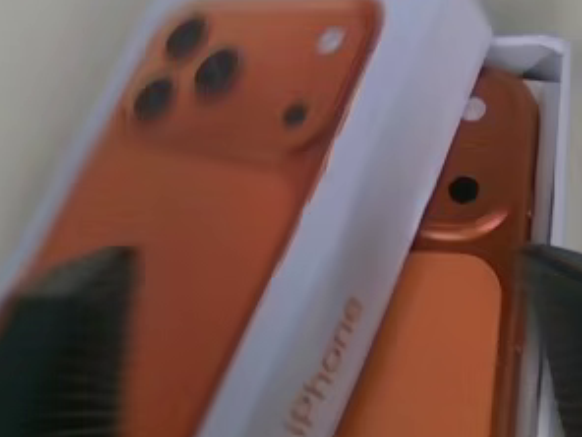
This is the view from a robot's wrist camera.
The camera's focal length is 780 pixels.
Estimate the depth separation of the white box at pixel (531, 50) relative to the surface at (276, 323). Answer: 42mm
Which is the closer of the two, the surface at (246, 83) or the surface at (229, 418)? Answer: the surface at (229, 418)
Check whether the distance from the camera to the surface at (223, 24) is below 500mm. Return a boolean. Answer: true
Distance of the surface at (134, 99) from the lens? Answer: 207mm
